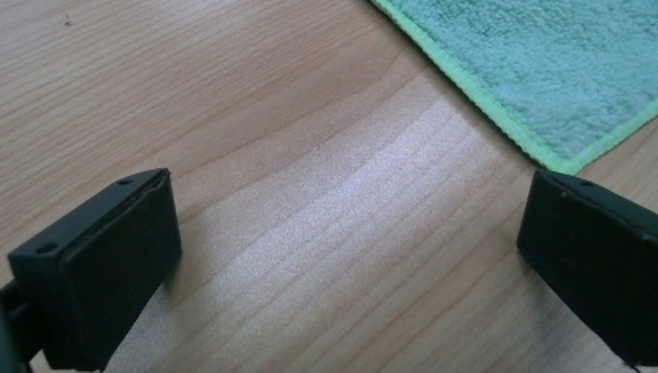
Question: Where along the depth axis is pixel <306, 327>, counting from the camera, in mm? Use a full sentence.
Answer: Pixel <306, 327> is at a depth of 88 millimetres.

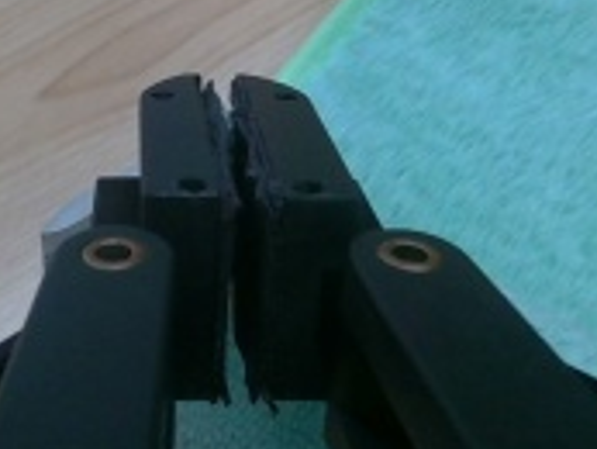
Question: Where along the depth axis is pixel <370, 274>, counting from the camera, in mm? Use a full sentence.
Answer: Pixel <370, 274> is at a depth of 76 millimetres.

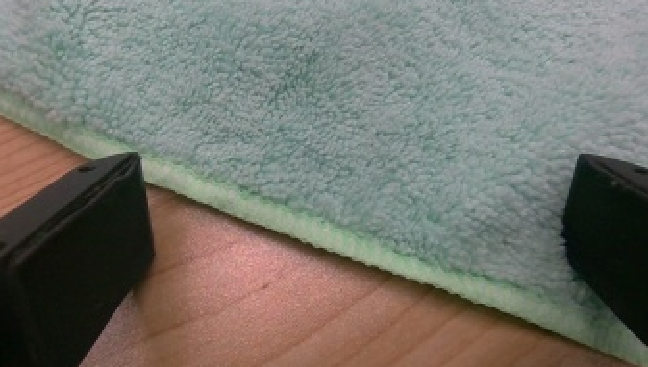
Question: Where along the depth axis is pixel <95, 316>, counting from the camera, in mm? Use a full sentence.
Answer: Pixel <95, 316> is at a depth of 68 millimetres.

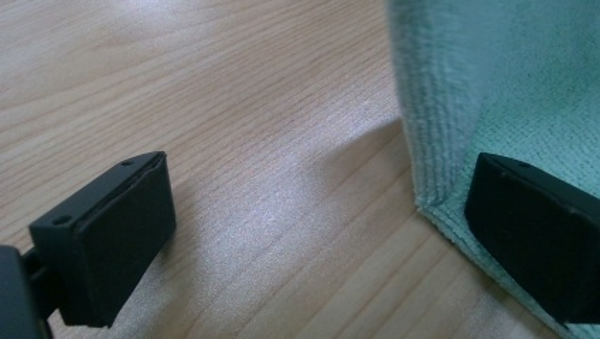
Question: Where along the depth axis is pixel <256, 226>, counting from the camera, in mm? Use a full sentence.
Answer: Pixel <256, 226> is at a depth of 95 millimetres.

